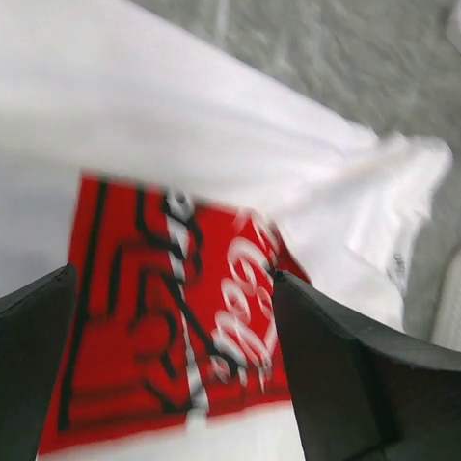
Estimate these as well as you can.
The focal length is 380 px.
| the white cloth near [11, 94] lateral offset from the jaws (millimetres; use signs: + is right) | -79 |
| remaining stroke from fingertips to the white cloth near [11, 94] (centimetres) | 8.0 |
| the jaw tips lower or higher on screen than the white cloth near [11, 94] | lower |
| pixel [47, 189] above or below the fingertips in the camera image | above |
